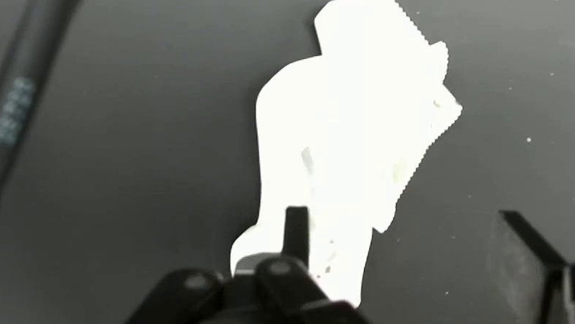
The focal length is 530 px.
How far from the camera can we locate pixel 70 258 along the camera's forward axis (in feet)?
1.11

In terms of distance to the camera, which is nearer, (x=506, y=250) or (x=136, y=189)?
(x=506, y=250)

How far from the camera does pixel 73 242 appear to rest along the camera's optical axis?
33.7 cm

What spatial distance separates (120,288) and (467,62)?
0.26 m

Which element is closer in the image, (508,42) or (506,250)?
(506,250)

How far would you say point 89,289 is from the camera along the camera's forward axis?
0.34 m

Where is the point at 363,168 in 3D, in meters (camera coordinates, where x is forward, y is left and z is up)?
(0.320, -0.046, -0.004)

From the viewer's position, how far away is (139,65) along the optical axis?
12.48 inches

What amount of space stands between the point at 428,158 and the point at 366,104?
0.06m

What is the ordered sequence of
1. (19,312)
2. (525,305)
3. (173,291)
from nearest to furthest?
(173,291) → (525,305) → (19,312)

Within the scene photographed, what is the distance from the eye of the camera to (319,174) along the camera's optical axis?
1.044 feet

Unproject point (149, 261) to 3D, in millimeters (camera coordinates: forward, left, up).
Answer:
(342, 88, -63)

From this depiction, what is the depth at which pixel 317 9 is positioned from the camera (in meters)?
0.32

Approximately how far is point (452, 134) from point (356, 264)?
0.10m

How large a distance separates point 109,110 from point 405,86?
17.6cm

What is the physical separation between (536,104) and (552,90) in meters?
0.01

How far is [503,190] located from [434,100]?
0.255ft

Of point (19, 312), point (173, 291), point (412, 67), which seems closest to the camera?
point (173, 291)

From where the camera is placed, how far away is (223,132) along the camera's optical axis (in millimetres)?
327

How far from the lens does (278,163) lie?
32.1 centimetres

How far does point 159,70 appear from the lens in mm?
318

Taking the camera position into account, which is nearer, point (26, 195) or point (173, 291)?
point (173, 291)

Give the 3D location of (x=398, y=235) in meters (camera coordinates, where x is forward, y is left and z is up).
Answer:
(0.346, -0.073, -0.048)
